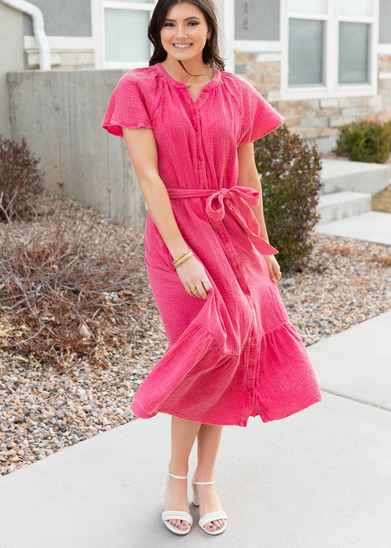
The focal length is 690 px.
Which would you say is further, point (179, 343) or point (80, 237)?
point (80, 237)

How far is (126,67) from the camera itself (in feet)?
24.5

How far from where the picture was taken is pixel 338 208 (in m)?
6.89

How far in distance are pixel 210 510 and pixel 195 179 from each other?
1.05 meters

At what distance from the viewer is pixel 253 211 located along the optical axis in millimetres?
2259

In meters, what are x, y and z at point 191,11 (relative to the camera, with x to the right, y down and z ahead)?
(-0.01, -0.75, 1.96)

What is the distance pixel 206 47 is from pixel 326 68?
825 centimetres

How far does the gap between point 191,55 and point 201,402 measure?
1.02m

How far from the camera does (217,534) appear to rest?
2.14m

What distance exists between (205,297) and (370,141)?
798 cm

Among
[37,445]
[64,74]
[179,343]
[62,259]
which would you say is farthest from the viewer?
[64,74]

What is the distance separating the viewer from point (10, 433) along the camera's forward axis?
273cm

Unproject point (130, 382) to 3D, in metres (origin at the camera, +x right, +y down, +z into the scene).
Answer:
(-0.30, 0.51, 3.21)

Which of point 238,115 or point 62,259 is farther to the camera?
point 62,259

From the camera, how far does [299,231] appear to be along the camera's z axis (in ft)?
16.1

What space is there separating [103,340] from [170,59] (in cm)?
186

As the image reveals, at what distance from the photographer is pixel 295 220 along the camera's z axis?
490 centimetres

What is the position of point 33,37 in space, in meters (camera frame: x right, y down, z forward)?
(-1.58, -2.31, 6.66)

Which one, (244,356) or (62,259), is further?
(62,259)

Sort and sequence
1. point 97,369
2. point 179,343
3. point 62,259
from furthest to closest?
point 62,259 > point 97,369 > point 179,343

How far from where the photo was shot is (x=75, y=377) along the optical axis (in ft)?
10.6

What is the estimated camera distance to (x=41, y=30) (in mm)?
6594

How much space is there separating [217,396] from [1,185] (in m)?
4.11
